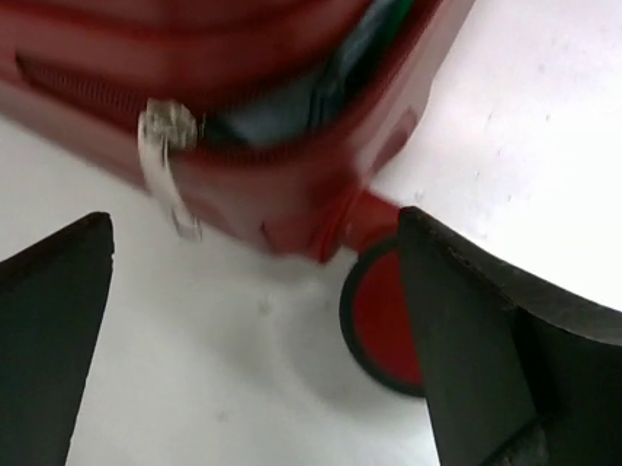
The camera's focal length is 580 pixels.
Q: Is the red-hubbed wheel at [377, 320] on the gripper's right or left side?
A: That's right.
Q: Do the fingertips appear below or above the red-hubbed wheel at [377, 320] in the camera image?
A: In the camera image, the fingertips are above the red-hubbed wheel at [377, 320].
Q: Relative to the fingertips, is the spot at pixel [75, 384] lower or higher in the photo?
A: The spot at pixel [75, 384] is lower in the photo.
